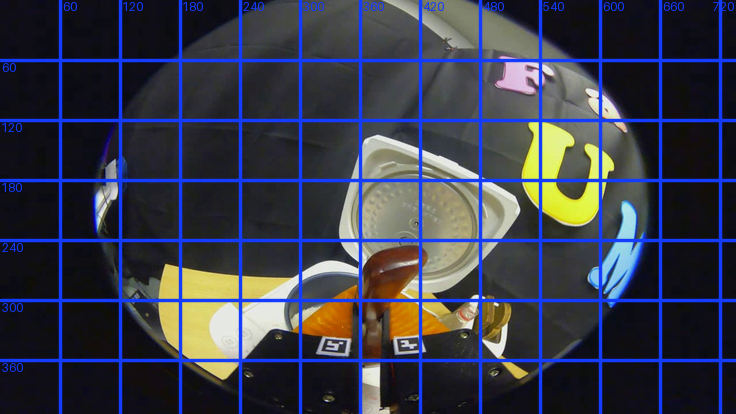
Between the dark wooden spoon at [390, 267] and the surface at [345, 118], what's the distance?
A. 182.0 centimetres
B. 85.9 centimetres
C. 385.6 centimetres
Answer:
B
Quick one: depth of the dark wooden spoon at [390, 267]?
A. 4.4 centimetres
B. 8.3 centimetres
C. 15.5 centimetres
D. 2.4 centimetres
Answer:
B
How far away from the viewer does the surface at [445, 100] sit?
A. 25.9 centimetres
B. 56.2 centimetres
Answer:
B
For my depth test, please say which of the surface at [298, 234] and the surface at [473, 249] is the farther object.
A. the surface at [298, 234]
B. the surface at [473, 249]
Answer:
A
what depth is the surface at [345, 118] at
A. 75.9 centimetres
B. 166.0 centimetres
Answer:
A
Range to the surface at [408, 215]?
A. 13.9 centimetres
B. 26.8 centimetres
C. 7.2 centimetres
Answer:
B
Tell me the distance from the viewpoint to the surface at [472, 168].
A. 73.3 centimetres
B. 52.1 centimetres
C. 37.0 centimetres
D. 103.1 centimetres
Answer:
B
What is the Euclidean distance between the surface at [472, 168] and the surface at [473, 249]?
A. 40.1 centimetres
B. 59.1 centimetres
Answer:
A
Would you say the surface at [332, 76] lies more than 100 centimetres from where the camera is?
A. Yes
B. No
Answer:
B
